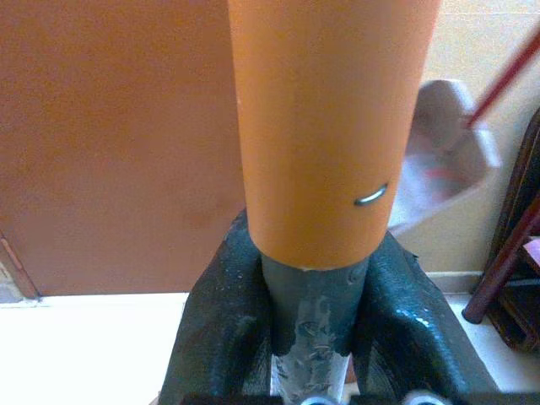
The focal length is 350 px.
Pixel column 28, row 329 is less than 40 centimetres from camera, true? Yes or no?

No

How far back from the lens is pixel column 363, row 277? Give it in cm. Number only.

6.4

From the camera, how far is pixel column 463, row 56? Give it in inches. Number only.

26.5

